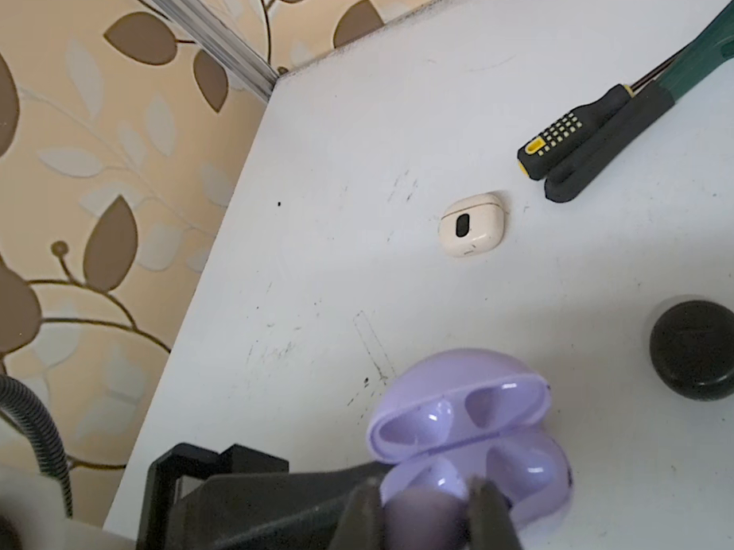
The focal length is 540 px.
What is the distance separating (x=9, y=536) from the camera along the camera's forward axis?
0.125m

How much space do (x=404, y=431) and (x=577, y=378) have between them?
0.219m

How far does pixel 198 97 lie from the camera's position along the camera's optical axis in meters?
0.787

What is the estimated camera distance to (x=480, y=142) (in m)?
0.461

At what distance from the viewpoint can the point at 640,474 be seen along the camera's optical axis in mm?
281

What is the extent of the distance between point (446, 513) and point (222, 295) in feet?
1.870

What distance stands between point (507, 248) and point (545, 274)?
4.0 cm

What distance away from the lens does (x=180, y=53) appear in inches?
30.34

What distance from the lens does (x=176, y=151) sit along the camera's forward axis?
29.74 inches

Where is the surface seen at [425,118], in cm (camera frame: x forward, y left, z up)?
(53.0, -6.2, 15.2)

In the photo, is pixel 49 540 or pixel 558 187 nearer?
pixel 49 540

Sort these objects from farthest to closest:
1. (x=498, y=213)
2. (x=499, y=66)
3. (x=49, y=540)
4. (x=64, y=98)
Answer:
(x=64, y=98) > (x=499, y=66) > (x=498, y=213) > (x=49, y=540)

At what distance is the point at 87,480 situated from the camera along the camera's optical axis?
655 millimetres

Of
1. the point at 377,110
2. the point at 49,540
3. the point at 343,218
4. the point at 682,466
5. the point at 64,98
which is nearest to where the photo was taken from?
the point at 49,540

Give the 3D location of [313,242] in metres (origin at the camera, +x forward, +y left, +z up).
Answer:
(0.564, 0.051, 0.035)

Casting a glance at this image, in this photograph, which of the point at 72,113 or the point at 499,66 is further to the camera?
the point at 72,113

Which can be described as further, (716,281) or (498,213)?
(498,213)

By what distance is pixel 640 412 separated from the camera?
0.292 m

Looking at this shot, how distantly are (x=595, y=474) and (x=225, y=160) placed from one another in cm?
66.9

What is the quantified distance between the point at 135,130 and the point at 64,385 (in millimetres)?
298

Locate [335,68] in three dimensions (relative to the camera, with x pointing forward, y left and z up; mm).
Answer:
(705, 39, 263)

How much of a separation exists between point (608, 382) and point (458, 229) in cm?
15.0

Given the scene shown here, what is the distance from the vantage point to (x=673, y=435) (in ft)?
0.909
